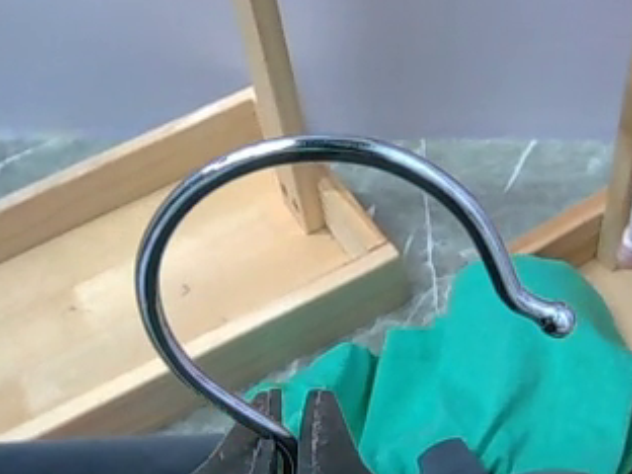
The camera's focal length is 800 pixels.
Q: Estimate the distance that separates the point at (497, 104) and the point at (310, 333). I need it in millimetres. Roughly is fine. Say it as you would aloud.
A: two hundred fifty-six millimetres
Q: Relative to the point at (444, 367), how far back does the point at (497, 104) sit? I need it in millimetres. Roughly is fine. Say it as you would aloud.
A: one hundred sixty-seven millimetres
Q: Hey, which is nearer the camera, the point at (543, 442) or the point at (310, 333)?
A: the point at (543, 442)
